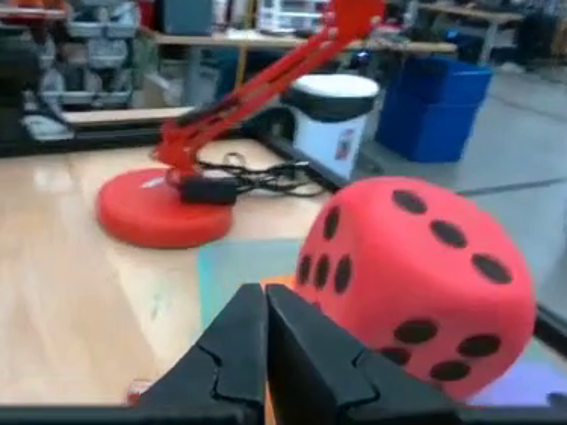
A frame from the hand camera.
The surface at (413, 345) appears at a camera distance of 0.2 m.
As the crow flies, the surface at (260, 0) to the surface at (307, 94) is 0.6 m.
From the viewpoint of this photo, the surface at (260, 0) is 2.4 m away.
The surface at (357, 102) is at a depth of 2.3 m.
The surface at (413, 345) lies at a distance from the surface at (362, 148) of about 3.2 m.
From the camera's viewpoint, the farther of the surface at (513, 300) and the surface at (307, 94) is the surface at (307, 94).
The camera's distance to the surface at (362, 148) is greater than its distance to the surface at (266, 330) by 3.3 m.
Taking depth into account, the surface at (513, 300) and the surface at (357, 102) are 2.1 m apart.
